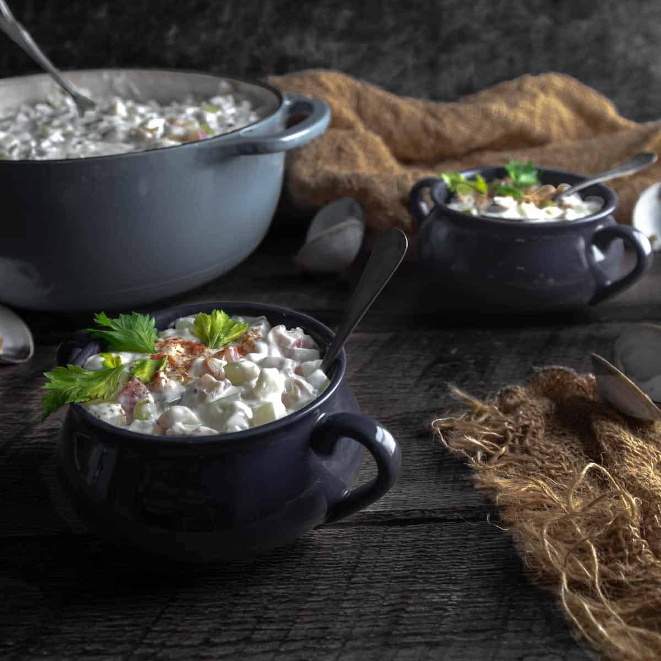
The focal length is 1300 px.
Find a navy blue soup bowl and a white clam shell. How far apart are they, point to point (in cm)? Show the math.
Navy blue soup bowl: at (224, 466), depth ≈ 52.1 cm
White clam shell: at (333, 237), depth ≈ 81.9 cm
Gap in the image plane ≈ 12.1 cm
Depth gap = 81.9 − 52.1 = 29.8 cm
Total distance = √(gap in the image plane² + depth gap²) = √(12.1² + 29.8²) = 32.2 cm
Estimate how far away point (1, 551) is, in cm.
57.7
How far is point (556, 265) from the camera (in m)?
0.736
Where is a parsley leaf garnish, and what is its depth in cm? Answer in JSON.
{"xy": [79, 385], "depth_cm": 55.4}
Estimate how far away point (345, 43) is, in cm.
99.3
